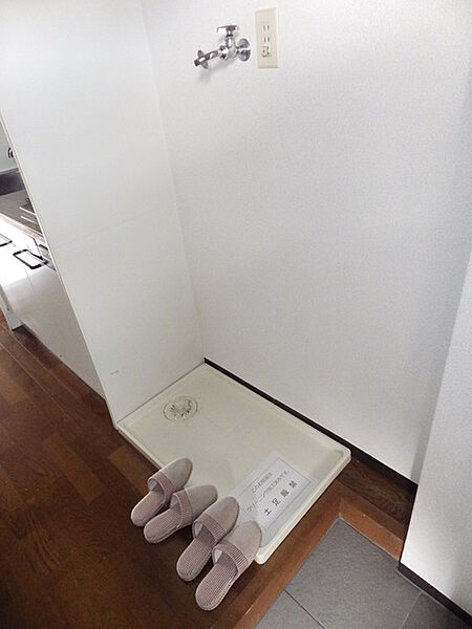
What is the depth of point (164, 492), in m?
1.361
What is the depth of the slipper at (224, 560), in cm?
118.1
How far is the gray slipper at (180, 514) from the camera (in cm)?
132.7
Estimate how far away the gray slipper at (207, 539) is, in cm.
124.9
